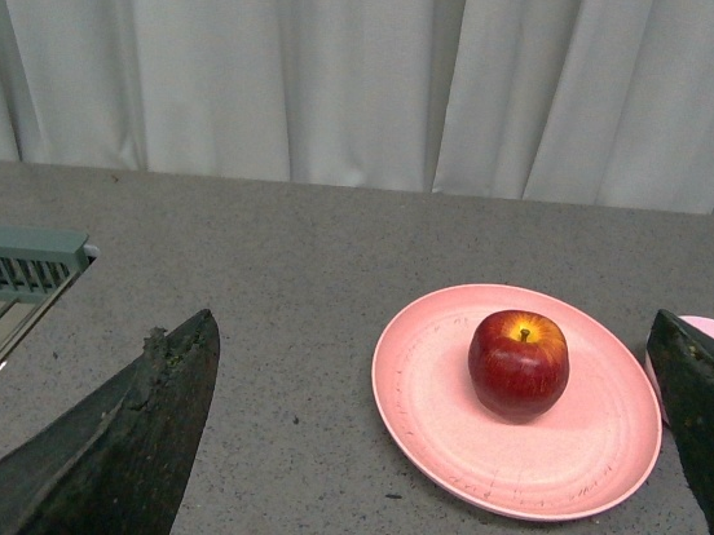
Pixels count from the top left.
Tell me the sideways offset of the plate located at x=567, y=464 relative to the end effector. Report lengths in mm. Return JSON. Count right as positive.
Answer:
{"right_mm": 129}
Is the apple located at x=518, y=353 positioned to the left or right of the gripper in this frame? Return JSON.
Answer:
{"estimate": "right"}
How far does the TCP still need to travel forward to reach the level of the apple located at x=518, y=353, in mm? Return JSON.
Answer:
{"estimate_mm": 204}
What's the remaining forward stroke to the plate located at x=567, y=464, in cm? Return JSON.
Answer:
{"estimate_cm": 16.5}
